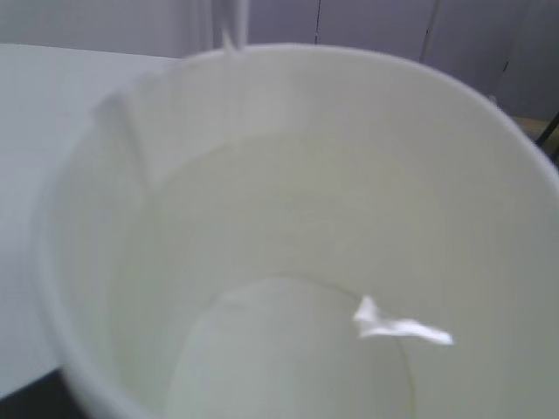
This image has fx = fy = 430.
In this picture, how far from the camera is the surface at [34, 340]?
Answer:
About 24.2 cm
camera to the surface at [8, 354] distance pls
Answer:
About 23.6 cm
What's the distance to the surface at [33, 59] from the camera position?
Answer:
About 53.3 cm
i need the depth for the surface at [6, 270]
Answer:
About 28.0 cm
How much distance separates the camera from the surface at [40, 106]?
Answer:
About 44.7 cm
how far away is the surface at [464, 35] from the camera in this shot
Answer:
About 138.5 cm
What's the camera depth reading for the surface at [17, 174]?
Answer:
About 35.9 cm
